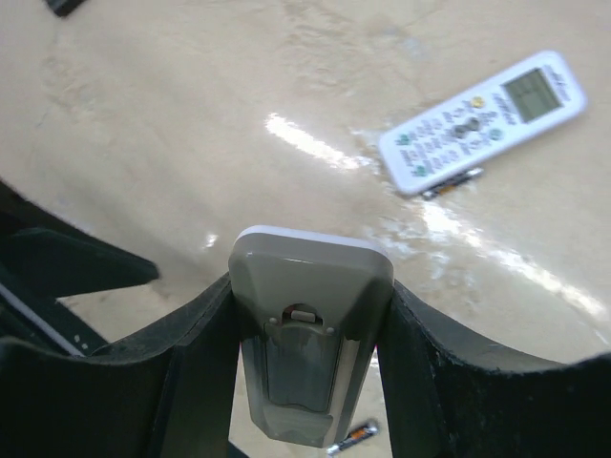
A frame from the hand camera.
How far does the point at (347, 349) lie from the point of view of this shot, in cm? about 12.7 cm
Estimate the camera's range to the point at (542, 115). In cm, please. about 24.2 cm
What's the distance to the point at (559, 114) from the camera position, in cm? about 24.0 cm
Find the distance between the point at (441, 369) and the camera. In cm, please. about 7.0 cm
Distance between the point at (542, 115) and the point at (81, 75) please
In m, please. about 0.399 m
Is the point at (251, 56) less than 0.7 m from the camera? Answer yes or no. yes
